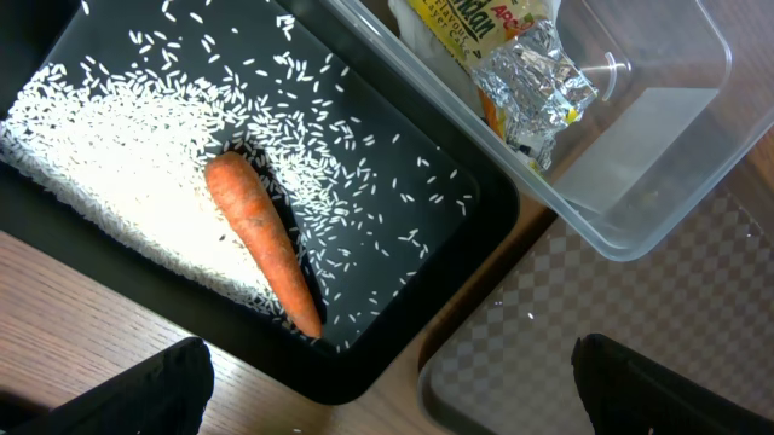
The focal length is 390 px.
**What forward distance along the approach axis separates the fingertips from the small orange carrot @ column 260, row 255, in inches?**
5.2

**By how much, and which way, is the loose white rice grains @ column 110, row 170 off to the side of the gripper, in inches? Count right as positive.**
-6.5

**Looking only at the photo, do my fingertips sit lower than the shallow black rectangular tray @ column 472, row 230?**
yes

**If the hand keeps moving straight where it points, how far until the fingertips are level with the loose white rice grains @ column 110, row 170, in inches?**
5.8

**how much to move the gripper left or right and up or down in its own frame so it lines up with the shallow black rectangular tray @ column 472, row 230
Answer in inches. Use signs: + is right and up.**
[+2.3, -2.2]

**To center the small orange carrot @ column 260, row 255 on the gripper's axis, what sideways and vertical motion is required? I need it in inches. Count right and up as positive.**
[-3.1, -2.1]

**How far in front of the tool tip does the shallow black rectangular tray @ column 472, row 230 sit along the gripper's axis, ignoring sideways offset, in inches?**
6.7

